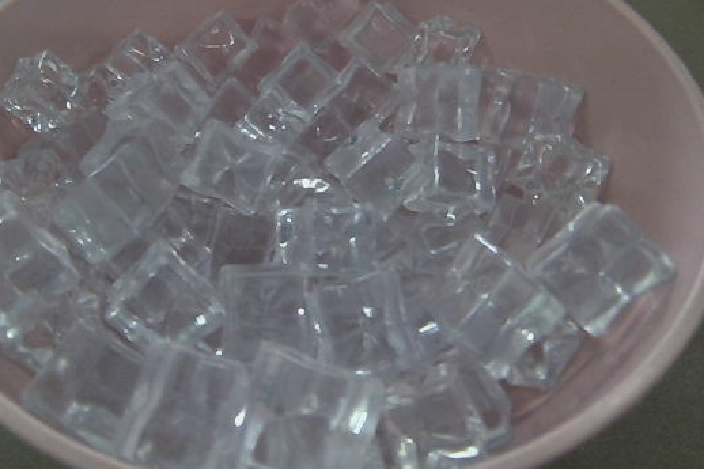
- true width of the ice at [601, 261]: 2.5 centimeters.
